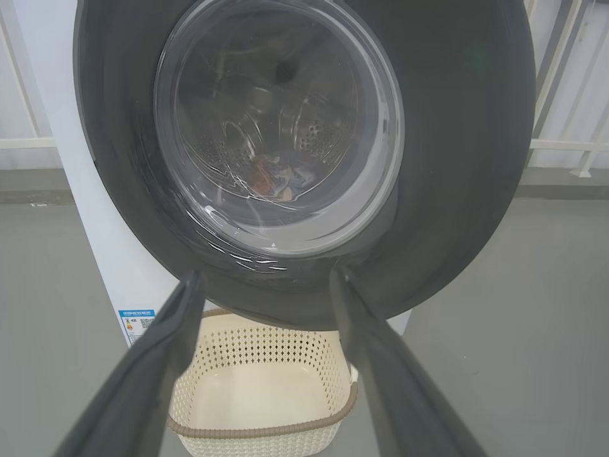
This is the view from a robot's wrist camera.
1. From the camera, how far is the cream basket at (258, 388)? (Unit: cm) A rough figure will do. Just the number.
56
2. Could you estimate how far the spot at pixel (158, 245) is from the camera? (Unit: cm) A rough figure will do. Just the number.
42
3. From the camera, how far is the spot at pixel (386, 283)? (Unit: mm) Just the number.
353
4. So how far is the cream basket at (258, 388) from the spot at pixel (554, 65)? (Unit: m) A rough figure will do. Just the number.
1.51
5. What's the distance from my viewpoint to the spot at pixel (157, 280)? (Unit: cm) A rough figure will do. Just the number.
50
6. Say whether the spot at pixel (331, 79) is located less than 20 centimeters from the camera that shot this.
No
